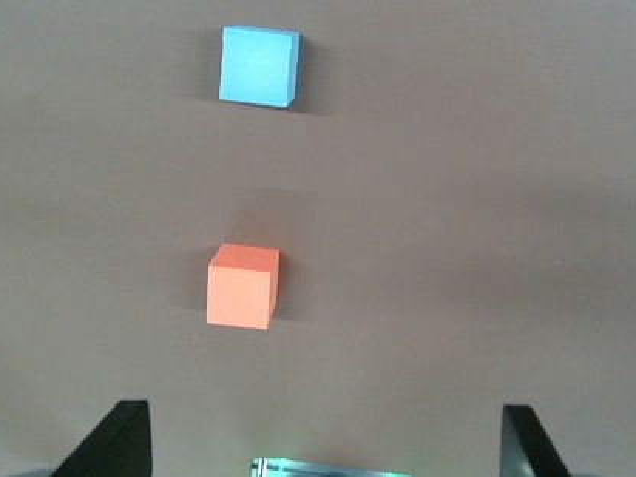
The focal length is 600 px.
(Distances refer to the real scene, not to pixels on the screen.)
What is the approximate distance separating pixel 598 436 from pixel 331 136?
0.47 metres

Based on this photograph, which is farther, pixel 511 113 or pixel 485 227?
pixel 485 227

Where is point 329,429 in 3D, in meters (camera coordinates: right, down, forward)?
(0.015, 0.223, 0.715)

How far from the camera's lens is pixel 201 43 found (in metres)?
0.56

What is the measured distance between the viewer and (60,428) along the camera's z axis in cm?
74.1

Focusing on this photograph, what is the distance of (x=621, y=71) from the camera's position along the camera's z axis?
21.23 inches

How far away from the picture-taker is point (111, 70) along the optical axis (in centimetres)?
58.0

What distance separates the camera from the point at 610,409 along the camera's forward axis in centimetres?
67.7

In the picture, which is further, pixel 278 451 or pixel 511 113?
pixel 278 451

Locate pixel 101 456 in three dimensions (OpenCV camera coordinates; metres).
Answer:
(-0.044, 0.045, 0.130)

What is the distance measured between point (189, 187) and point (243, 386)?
24.0 cm

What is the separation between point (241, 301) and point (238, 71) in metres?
0.22

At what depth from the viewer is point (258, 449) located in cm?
73.4

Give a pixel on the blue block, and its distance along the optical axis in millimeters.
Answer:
(261, 67), 513 millimeters

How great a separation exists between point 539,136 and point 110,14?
0.43 meters

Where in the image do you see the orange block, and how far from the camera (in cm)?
[241, 289], 59.1 cm

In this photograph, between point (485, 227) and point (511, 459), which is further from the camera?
point (485, 227)

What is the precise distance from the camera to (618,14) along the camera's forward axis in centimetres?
52.1

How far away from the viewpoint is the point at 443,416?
69.6 cm
